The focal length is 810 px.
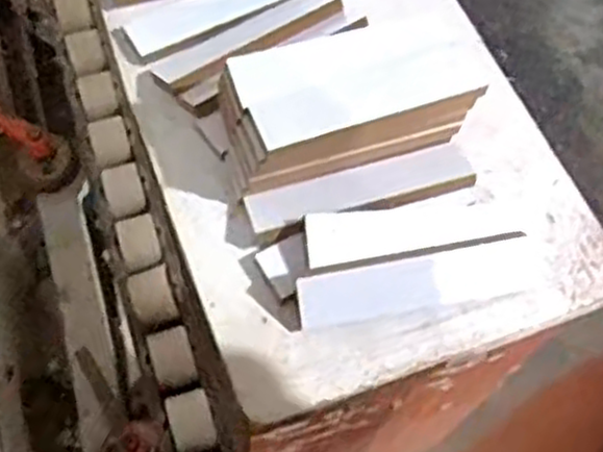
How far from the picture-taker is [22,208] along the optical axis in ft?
2.352

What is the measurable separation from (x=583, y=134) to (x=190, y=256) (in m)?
1.283

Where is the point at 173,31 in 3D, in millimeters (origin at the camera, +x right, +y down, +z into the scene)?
(-126, -191, 791)

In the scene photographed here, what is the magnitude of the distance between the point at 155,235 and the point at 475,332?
0.283 meters

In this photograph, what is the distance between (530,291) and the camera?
68.1 cm

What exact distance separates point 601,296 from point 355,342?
0.215 meters

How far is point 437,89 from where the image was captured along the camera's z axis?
0.701 meters

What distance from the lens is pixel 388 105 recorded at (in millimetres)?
661

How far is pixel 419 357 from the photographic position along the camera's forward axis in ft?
2.118

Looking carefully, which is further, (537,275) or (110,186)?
(537,275)

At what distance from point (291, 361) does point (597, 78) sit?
1.594 m

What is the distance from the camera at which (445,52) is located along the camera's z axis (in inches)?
28.66

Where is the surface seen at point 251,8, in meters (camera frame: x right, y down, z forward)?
(-0.050, -0.217, 0.810)

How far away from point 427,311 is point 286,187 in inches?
5.97

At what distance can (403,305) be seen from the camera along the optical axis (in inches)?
25.67

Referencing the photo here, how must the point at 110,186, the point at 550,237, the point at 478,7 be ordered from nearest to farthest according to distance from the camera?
1. the point at 110,186
2. the point at 550,237
3. the point at 478,7

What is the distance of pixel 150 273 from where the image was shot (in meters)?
0.512

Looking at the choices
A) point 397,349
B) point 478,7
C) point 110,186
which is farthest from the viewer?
point 478,7

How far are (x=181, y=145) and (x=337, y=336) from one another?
23.2 cm

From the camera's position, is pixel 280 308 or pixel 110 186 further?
pixel 280 308

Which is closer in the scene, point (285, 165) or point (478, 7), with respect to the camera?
point (285, 165)

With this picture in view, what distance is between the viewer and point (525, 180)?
733 millimetres

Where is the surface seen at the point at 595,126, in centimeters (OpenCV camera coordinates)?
(63.7, -21.6, 178.5)
